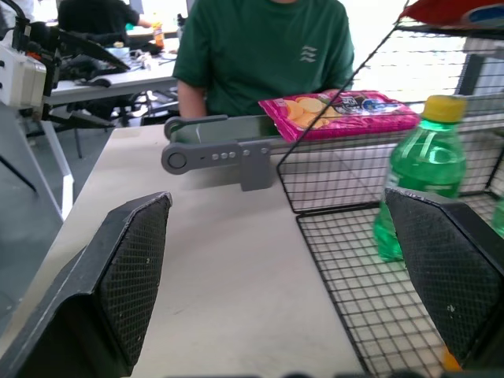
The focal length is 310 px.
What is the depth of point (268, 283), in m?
0.288
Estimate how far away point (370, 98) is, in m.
0.484
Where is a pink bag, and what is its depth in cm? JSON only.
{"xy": [339, 109], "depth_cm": 44.8}
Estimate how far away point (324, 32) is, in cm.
86.0
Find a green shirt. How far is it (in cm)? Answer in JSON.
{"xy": [264, 52], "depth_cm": 84.5}
